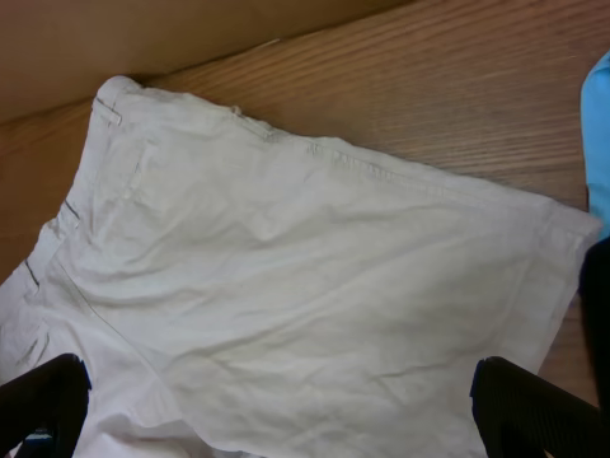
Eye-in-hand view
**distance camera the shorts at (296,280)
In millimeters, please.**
403 mm, roughly.

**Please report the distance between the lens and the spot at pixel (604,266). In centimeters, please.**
30.1 cm from the camera.

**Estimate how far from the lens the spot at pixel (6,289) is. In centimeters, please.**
Somewhere near 54.2 cm.

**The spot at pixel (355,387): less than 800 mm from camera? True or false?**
True

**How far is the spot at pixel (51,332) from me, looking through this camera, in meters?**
Roughly 0.507 m.

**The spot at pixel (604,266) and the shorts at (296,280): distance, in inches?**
Straight line: 9.5 in.

